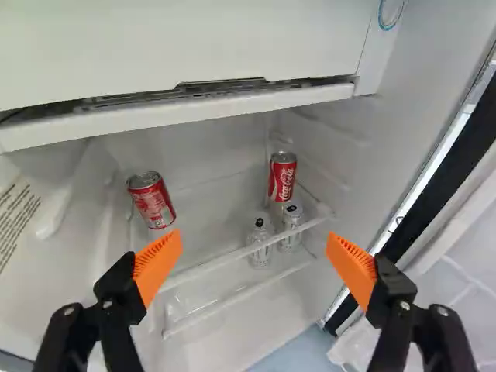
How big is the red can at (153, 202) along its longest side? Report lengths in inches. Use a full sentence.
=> In the real world, the longest dimension of the red can at (153, 202) is about 4.3 inches.
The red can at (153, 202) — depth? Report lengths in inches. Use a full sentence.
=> Looking through the camera, the red can at (153, 202) is about 12.6 inches away.
